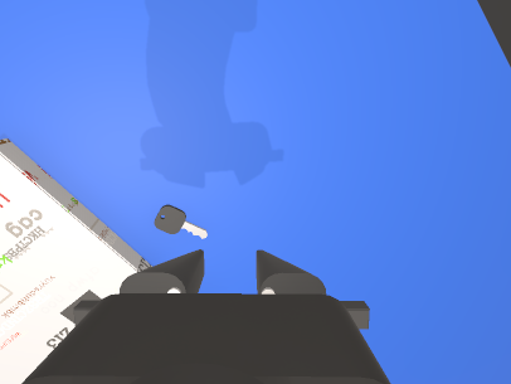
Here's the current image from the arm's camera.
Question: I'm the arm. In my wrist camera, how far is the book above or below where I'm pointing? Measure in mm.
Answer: Down: 31 mm

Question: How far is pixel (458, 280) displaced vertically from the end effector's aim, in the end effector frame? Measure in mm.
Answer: Down: 94 mm

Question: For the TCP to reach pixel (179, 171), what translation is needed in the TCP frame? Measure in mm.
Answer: Left: 48 mm, then up: 40 mm, then forward: 90 mm

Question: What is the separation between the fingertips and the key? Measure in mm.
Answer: About 107 mm

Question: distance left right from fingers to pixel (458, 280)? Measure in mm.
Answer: Right: 254 mm

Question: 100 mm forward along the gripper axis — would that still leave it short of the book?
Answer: Nope

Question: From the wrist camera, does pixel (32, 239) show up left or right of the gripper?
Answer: Left

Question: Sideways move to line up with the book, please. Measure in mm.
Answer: Left: 172 mm

